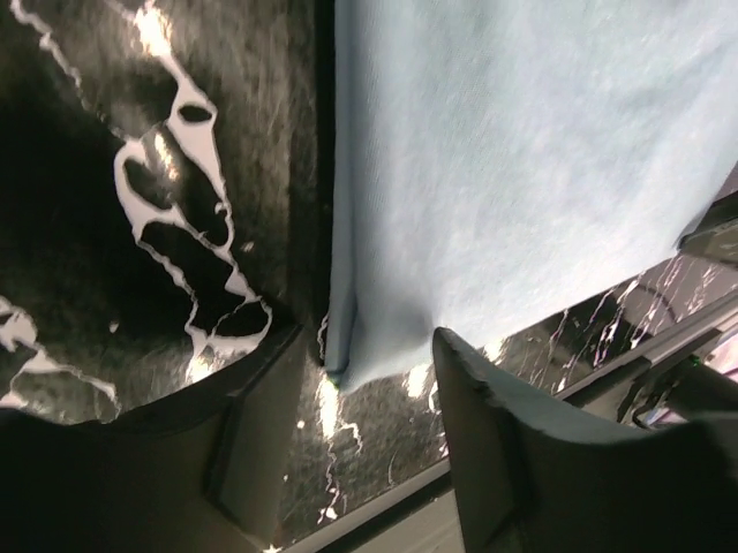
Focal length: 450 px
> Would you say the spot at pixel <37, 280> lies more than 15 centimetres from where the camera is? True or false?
false
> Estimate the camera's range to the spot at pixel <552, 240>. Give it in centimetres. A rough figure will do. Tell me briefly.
Along the camera's viewing axis, the spot at pixel <552, 240> is 18 centimetres out.
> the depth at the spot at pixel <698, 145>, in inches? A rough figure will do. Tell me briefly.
The spot at pixel <698, 145> has a depth from the camera of 9 inches.
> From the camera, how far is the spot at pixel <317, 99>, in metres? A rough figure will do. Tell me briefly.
The spot at pixel <317, 99> lies at roughly 0.12 metres from the camera.
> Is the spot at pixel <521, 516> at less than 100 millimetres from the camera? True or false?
true
